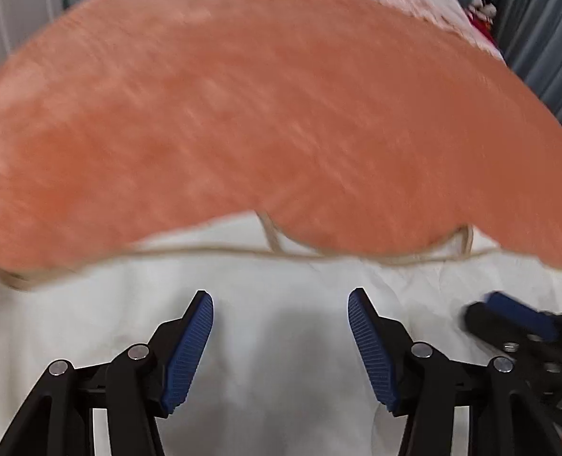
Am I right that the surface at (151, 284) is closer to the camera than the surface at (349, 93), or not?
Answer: Yes
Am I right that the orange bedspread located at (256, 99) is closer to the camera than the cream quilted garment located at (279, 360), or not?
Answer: No
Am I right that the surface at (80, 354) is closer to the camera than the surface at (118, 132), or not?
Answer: Yes
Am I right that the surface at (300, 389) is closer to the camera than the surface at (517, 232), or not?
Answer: Yes
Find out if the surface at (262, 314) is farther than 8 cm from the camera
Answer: Yes
